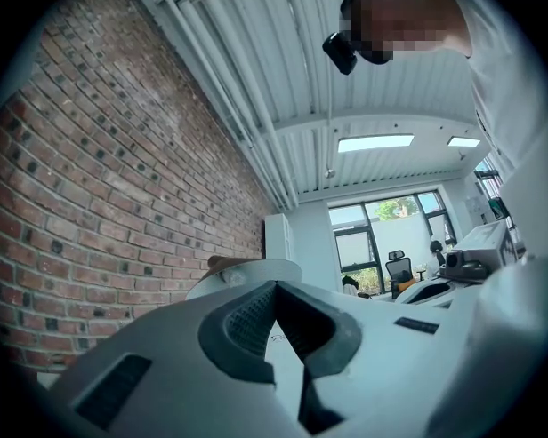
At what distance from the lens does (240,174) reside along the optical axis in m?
1.454

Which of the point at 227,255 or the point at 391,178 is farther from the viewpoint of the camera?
the point at 391,178

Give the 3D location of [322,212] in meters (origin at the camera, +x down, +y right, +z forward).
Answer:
(-0.145, 1.162, 3.099)

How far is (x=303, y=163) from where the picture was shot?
2.388 metres

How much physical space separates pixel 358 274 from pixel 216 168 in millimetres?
3363

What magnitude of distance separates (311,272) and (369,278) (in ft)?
4.596

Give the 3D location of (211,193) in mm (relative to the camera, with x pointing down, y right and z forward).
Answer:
(-188, -463, 922)

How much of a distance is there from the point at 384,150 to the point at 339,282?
274.5 cm

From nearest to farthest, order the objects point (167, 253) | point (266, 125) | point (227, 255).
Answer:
point (167, 253) < point (227, 255) < point (266, 125)

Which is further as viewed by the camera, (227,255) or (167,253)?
(227,255)

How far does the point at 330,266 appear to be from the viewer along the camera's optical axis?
2.598m

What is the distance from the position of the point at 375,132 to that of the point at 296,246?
2679 mm

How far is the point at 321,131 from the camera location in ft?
5.616

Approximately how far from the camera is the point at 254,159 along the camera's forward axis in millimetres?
1721

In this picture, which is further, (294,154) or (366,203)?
(366,203)

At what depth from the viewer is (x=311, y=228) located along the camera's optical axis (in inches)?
118.87

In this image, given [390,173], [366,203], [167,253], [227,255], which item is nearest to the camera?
[167,253]

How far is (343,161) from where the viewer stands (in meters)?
2.299

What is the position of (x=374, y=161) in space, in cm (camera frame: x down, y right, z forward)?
(-117.3, 206.2, 223.5)

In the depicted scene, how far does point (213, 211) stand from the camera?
92.1 centimetres

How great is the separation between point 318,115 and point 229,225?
1.702 m

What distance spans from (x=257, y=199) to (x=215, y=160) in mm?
948

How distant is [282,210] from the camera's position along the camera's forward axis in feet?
11.044
